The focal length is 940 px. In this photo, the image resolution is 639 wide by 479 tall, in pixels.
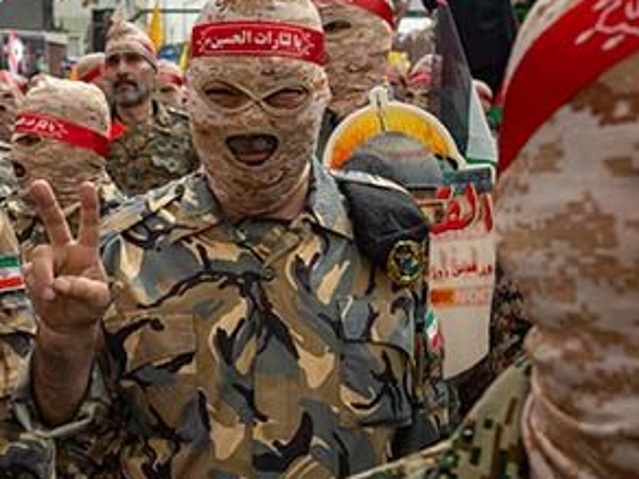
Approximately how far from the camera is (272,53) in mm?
2624

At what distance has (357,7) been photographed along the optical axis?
5009 millimetres

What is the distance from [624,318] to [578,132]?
0.21m

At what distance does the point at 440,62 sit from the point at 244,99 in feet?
6.74

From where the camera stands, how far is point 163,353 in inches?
94.1

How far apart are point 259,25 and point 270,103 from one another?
0.75 feet

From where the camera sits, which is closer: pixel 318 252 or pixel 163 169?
pixel 318 252

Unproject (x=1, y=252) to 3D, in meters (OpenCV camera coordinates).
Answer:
(-0.93, 0.04, 2.64)

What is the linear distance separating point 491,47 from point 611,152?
586 cm

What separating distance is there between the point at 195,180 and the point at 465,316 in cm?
107

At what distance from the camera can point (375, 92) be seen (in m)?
4.11

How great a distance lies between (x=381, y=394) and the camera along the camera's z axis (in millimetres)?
2492

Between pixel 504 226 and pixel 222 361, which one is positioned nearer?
pixel 504 226

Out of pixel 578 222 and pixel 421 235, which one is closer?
pixel 578 222

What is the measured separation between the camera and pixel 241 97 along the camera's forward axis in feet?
8.61

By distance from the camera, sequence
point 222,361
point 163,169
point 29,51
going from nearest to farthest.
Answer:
point 222,361, point 163,169, point 29,51

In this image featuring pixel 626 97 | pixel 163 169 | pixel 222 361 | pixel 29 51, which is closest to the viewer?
pixel 626 97

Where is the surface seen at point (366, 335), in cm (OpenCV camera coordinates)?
(12, 26, 251)

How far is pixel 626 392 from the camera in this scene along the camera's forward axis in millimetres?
1064

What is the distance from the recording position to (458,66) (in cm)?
438

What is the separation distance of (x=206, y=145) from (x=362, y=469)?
99 centimetres

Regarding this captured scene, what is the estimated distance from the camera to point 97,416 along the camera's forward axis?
225 cm

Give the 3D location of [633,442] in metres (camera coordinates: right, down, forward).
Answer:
(0.34, 0.22, 1.06)
